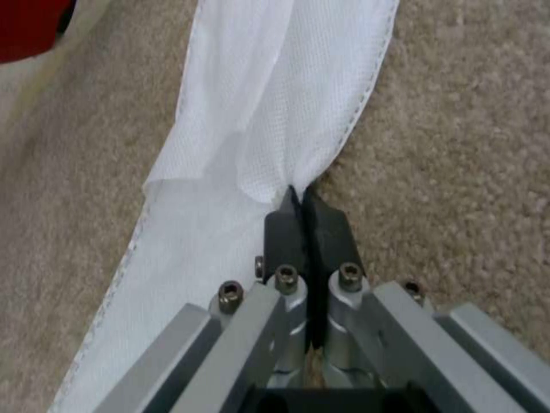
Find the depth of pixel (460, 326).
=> Approx. 6.9 centimetres
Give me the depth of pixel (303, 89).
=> Approx. 14.2 centimetres
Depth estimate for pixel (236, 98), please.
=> Approx. 16.8 centimetres
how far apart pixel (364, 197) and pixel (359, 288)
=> Approx. 5.6 centimetres
